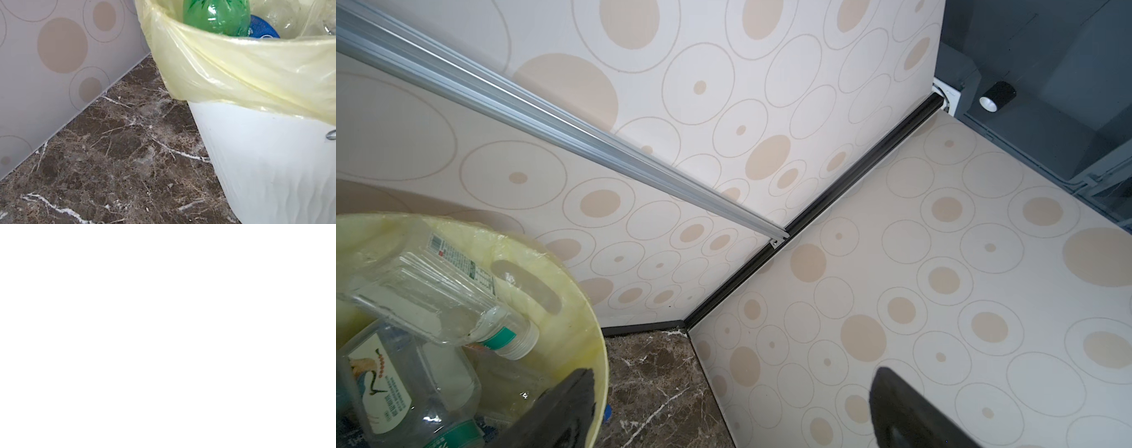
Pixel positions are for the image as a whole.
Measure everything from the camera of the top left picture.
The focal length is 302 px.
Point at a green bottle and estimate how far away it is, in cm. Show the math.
Pixel: (217, 11)
Edge pixels: (182, 11), (250, 11)
Apparent span = 250 - 182 = 68 px
Physical span ≈ 6.1 cm
Depth = focal length * physical span / apparent span = 302 * 6.1 / 68 = 27.1 cm
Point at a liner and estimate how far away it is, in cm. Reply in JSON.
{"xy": [316, 76], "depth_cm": 15.8}
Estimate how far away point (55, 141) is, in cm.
59.6
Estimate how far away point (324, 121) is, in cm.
18.3
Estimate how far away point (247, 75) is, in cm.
17.3
